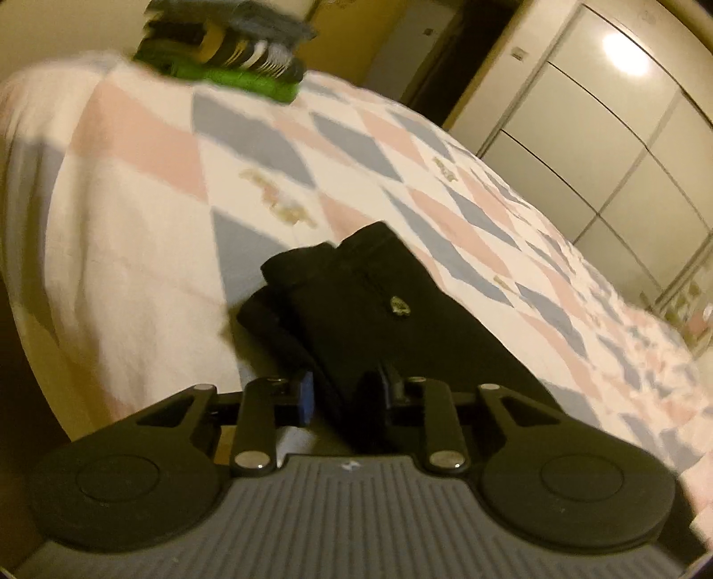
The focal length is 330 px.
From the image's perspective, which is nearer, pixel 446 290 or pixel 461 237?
pixel 446 290

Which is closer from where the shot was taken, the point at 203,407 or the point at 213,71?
the point at 203,407

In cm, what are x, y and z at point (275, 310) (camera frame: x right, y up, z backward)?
(-3.6, -1.2, -15.1)

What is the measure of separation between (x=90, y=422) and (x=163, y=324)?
5.9cm

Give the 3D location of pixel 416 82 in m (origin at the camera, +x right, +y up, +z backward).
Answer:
(0.701, 2.191, -3.057)

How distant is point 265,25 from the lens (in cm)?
37.7

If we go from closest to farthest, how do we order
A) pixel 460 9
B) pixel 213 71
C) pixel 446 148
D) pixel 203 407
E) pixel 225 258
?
pixel 203 407
pixel 225 258
pixel 213 71
pixel 446 148
pixel 460 9

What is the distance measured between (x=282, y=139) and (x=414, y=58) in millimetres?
3513

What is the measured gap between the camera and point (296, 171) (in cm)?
30.6

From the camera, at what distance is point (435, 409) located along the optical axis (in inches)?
3.17

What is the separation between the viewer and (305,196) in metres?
0.281

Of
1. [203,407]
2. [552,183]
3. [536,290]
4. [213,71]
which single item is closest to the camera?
[203,407]

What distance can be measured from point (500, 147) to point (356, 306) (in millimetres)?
2227

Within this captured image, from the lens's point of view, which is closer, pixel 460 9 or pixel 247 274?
pixel 247 274

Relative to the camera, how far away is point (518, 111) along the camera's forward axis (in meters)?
1.783

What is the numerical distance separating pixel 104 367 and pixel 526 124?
7.775ft

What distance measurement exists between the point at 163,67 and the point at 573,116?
2263 millimetres

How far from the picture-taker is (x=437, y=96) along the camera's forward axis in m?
3.097

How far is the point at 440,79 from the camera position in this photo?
117.82 inches

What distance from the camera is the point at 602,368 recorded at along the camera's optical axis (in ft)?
1.509

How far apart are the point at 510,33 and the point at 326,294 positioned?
2.453 m

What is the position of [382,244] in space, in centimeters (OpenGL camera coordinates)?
(2.2, 2.9, -24.2)

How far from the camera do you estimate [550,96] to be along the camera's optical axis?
162.3 cm
